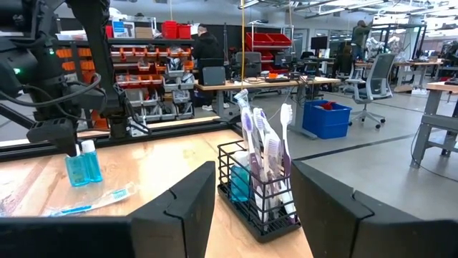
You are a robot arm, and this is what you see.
Side offset from my fingertips to the basket near 268,230?
Right by 1.8 inches.
so is the toothbrush near 124,193 left of the tool tip or what
Yes.
If we only count the gripper's forward direction, how far is the toothbrush near 124,193 from the fingertips?
11.2 inches.
